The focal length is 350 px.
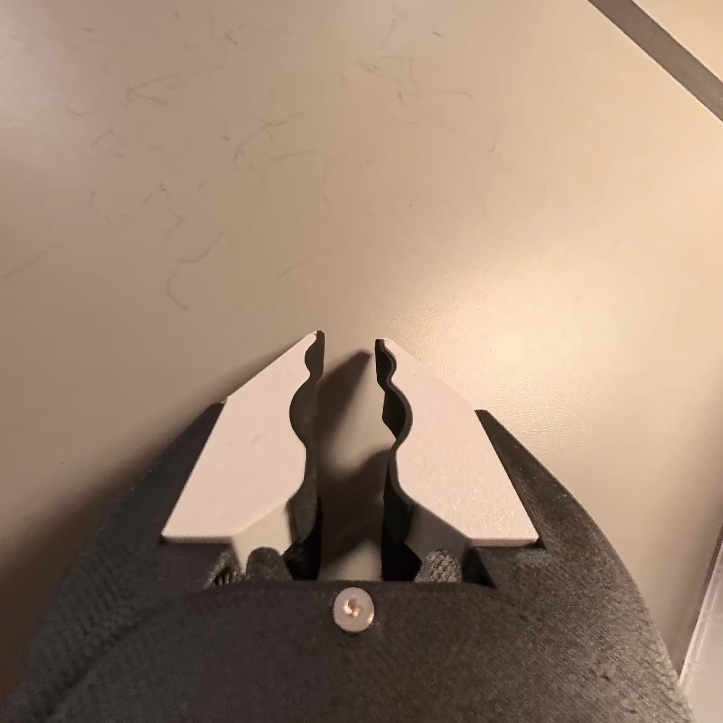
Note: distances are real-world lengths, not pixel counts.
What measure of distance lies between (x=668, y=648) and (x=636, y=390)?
12.0 cm

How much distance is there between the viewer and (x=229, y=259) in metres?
0.156

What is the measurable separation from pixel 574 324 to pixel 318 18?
234 mm

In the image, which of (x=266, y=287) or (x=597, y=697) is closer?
(x=597, y=697)

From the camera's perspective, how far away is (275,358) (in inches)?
5.86

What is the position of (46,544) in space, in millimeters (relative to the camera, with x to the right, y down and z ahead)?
(-106, 61, 111)

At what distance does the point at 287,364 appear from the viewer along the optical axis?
113 millimetres

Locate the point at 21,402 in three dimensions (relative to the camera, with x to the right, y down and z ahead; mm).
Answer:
(-122, 15, 121)

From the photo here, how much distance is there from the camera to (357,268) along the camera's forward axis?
6.75 inches

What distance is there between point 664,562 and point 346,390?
174 millimetres

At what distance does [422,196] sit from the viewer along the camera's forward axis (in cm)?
19.4

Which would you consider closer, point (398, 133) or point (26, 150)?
point (26, 150)

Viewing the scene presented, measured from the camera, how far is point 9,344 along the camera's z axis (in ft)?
0.410

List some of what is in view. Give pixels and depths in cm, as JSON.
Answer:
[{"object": "table", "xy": [343, 138], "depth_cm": 19.1}]

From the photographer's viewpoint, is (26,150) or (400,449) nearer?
(400,449)

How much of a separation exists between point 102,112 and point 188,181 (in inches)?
1.97

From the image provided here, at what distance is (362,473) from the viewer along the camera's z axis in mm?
144

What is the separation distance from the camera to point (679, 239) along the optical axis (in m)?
0.237
